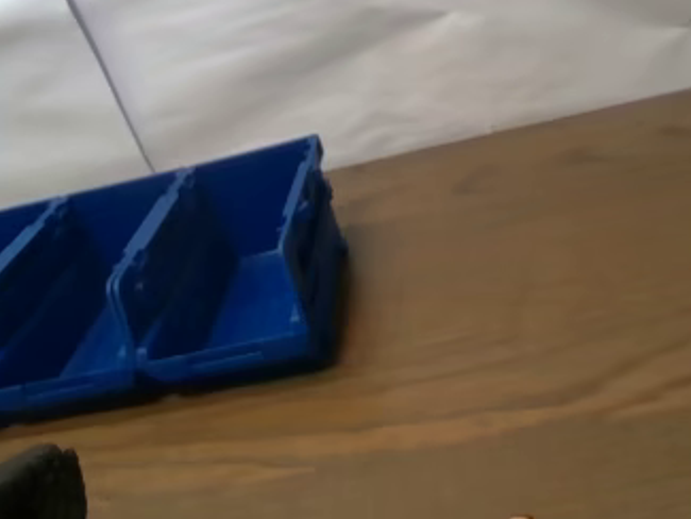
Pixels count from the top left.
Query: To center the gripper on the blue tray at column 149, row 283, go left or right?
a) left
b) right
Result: a)
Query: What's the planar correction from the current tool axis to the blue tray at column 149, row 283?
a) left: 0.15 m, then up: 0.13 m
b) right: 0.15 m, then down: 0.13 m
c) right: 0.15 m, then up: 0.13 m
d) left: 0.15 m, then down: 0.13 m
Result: d)
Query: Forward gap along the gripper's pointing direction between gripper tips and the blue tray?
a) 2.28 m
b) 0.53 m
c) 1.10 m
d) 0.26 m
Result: d)
